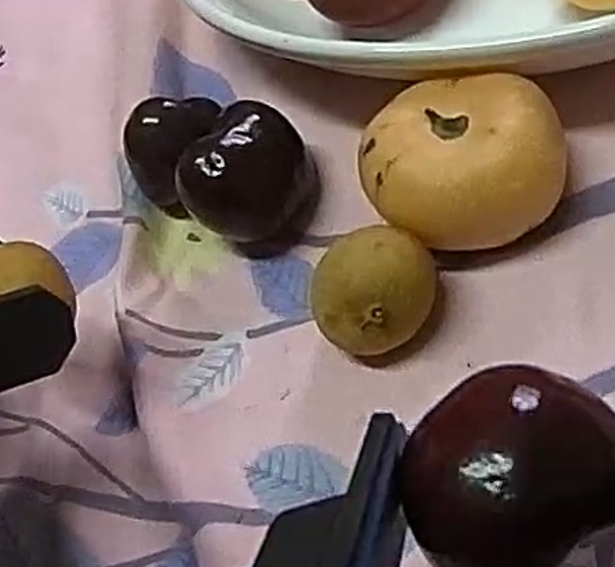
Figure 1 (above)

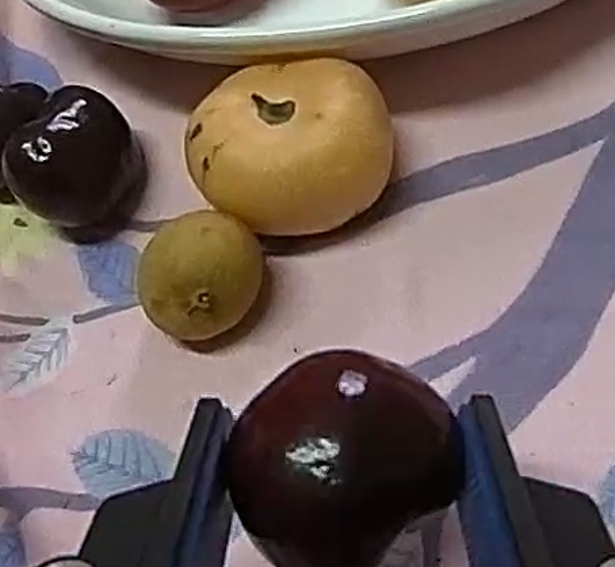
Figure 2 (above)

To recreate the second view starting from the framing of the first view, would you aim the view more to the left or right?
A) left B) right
B)
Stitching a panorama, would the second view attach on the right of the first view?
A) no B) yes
B)
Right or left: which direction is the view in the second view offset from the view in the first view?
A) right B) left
A)
